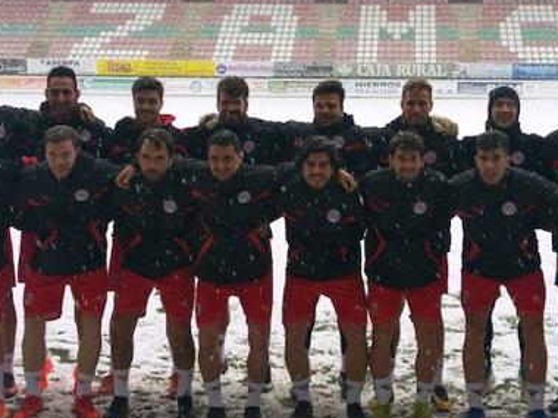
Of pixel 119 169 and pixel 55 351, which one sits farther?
pixel 55 351

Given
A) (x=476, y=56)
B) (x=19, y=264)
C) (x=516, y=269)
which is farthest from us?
(x=476, y=56)

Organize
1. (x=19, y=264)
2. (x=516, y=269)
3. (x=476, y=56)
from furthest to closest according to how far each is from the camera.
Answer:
1. (x=476, y=56)
2. (x=19, y=264)
3. (x=516, y=269)

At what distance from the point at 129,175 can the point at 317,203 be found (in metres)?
1.10

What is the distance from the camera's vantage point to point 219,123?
5000 mm

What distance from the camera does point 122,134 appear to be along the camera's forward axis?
5147 millimetres

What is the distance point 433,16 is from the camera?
1433 inches

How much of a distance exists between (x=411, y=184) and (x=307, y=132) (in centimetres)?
107

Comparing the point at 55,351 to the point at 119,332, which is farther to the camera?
the point at 55,351

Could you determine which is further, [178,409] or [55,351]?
[55,351]

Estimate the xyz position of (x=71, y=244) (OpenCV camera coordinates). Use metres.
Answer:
(-1.22, 0.21, 4.55)

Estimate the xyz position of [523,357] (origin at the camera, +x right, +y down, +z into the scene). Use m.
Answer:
(1.44, 0.88, 4.35)

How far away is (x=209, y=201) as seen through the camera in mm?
4340

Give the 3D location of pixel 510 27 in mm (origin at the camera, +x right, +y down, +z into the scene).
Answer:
(10802, -8522, 34807)

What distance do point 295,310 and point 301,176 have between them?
775 mm

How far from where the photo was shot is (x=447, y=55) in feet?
109

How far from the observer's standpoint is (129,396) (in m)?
4.84

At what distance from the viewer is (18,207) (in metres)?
4.62

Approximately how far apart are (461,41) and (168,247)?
3208 cm

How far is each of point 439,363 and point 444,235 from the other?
0.82 metres

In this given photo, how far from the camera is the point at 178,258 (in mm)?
4496

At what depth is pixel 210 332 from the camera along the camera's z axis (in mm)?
4358

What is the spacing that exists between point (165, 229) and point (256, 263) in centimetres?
57
